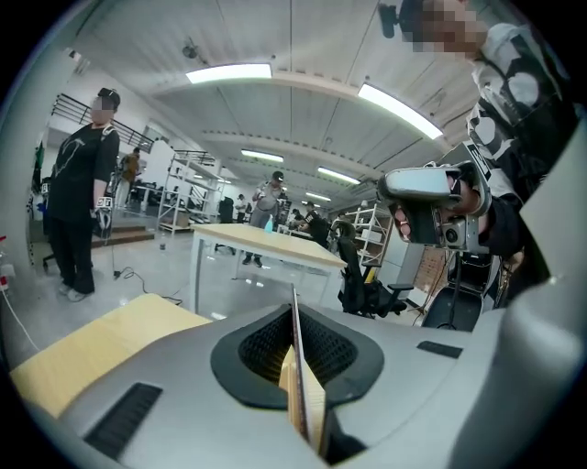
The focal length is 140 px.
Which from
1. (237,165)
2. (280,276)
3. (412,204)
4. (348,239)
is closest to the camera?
(412,204)

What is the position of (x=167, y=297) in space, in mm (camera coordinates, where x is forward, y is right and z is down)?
(920, -1094, 516)

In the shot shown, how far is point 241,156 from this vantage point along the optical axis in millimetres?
3892

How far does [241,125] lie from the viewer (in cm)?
249.9

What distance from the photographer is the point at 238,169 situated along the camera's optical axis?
4.370m

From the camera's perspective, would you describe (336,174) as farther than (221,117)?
Yes

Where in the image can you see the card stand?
(293,353)

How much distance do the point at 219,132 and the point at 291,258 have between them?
12.930 ft

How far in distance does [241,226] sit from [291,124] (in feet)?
7.741

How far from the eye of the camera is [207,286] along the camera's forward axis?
134.7 centimetres

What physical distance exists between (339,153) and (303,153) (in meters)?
0.875

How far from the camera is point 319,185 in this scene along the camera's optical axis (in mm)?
4764

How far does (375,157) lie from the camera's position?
8.320ft

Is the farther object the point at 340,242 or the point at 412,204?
the point at 340,242

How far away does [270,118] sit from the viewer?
217.3 cm

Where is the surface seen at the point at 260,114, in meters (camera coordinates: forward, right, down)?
(2.088, -0.591, -2.361)

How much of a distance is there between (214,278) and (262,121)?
2973 mm

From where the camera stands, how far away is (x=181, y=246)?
2.084 metres
